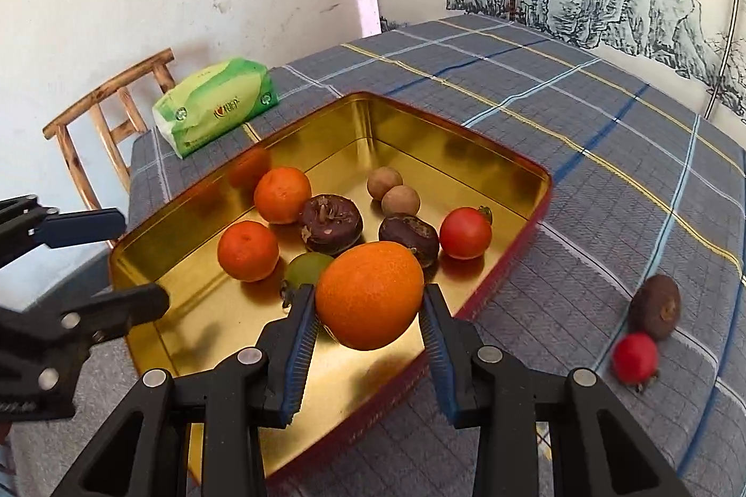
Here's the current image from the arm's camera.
When swapping the orange at 370,294 and the tangerine at 248,250, which object travels toward the right of the frame: the tangerine at 248,250 or the orange at 370,294?
the tangerine
Someone faces the lens and wants the tangerine at 248,250. Starting from the orange at 370,294, which way should they reach, their right or left?
right
If the tangerine at 248,250 and the orange at 370,294 were lined up directly in front of the lens without changing how far each is from it, which would be at least partly hidden, the tangerine at 248,250 or the orange at 370,294?
the tangerine
In a camera coordinate system whose z axis points into the scene, would the orange at 370,294 sit at a higher z than the tangerine at 248,250?
no
